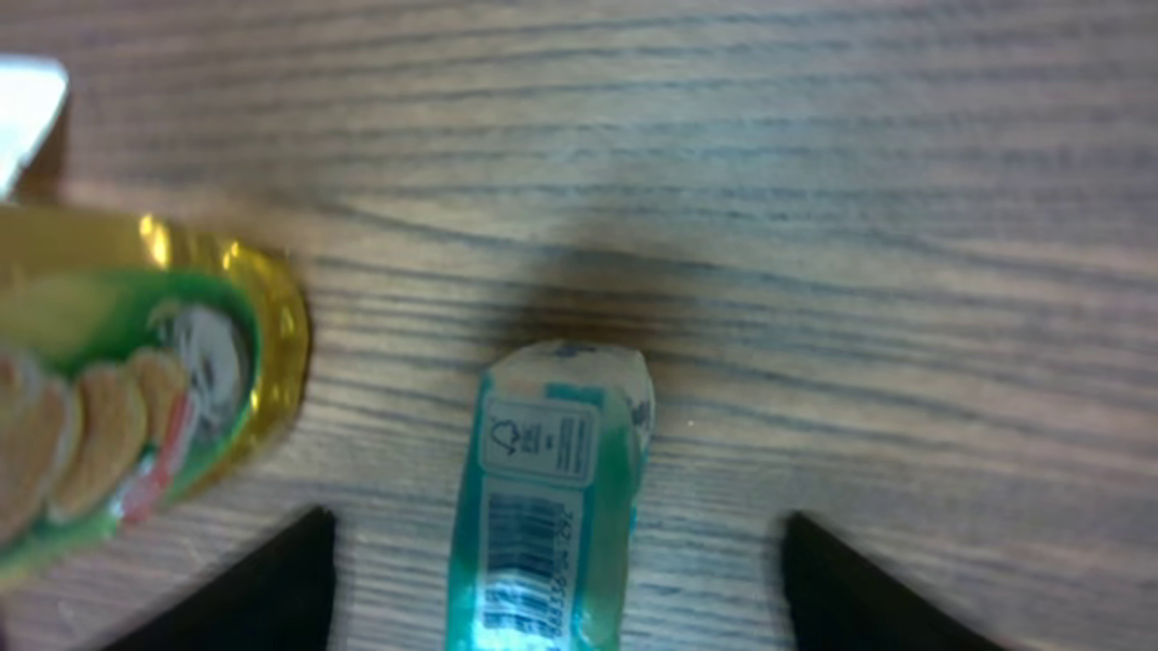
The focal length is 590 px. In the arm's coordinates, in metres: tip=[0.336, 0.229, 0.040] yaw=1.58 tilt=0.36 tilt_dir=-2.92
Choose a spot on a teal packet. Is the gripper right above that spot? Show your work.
Teal packet: at (565, 409)
Where the gripper would land: (572, 537)
Error right in the image ≈ -0.001 m
Error up in the image ≈ 0.023 m
Image right, in the arm's axes = (cos(yaw), sin(yaw)) = (cos(1.58), sin(1.58)) = (-0.009, 1.000)
Image up, in the arm's axes = (-sin(yaw), cos(yaw)) = (-1.000, -0.009)
Move = error right × image right + error up × image up = -0.001 × (-0.009, 1.000) + 0.023 × (-1.000, -0.009) = (-0.023, -0.001) m
New position = tip + move = (0.336, 0.229) + (-0.023, -0.001) = (0.313, 0.228) m
Length of the move = √((-0.023)² + (-0.001)²) = 0.023 m
Lined up (within 0.02 m)? 0.023 ≥ 0.02, so no
